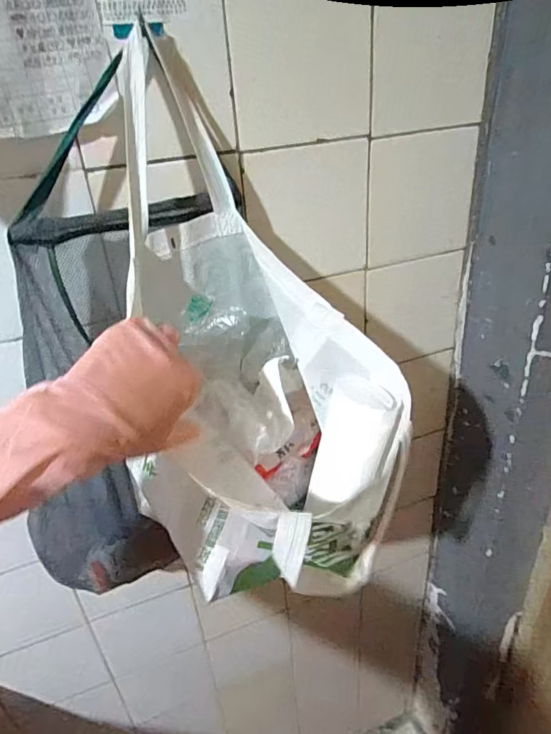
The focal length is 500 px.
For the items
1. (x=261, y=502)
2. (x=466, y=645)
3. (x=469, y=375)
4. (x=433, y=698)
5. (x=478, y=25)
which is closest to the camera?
(x=261, y=502)

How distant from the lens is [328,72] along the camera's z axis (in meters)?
0.512

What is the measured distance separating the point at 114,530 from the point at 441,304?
1.711 ft

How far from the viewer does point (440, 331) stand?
2.403ft

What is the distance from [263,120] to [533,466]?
0.641 metres

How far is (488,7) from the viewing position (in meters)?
0.525

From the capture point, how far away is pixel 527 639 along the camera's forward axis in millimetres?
1031

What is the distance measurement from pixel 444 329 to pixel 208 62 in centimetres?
47.2

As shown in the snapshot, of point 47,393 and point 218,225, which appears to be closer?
point 47,393

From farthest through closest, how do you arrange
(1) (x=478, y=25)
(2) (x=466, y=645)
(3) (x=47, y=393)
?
1. (2) (x=466, y=645)
2. (1) (x=478, y=25)
3. (3) (x=47, y=393)

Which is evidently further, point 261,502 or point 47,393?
point 261,502

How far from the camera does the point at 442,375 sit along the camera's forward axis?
0.767 meters

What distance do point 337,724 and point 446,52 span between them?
5.013 feet

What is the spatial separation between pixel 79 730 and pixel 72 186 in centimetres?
108.5

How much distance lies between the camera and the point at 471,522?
0.877 m

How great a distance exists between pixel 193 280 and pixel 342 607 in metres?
0.820

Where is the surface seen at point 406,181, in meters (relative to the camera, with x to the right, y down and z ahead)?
(0.158, -0.224, 0.597)

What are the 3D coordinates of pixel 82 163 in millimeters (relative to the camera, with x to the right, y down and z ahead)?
(-180, -190, 464)

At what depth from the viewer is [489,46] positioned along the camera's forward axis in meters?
0.551

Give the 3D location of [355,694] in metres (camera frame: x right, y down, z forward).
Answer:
(0.219, 0.896, 1.357)

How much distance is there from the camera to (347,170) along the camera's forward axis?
574 millimetres

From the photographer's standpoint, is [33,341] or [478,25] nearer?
[33,341]

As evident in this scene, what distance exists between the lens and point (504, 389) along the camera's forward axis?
0.703 metres
